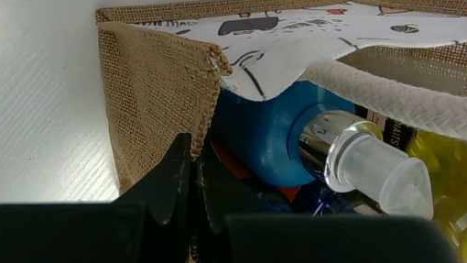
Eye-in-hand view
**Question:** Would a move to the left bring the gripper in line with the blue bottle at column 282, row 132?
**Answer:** no

